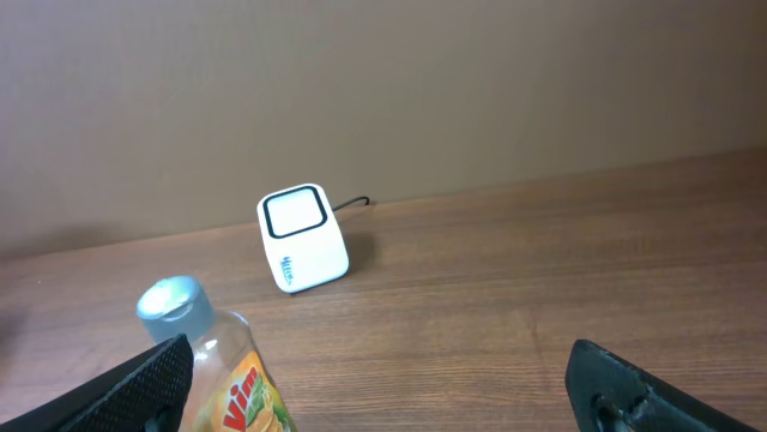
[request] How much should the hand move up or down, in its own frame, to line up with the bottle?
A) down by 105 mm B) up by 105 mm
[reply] A)
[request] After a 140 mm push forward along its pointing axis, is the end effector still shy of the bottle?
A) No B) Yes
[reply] A)
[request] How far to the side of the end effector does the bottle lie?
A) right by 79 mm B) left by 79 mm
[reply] B)
